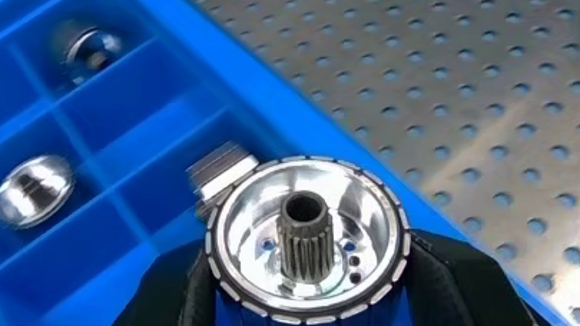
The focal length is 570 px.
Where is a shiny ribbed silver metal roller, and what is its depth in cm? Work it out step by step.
Pixel: (307, 242)
Opposite edges: (205, 248), (402, 277)
Size in pixels = sqrt((402 - 205)^2 + (277 - 248)^2) = 199 px
Actual size ≈ 3.4 cm
Depth = focal length * actual size / size in pixels = 570 * 3.4 / 199 = 9.7 cm
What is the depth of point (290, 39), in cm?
30.6
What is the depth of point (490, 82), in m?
0.27
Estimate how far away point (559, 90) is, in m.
0.25
